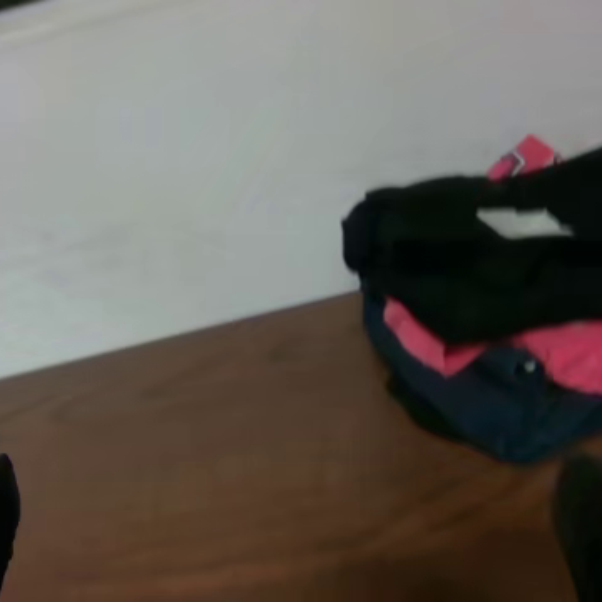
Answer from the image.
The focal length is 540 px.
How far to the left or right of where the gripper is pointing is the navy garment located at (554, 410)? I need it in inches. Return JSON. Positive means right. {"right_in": 7.3}
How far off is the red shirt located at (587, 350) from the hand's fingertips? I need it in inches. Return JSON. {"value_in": 13.1}
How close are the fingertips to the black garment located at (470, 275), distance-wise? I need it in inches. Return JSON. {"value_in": 12.4}
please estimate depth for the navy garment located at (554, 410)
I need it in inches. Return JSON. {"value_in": 14.5}
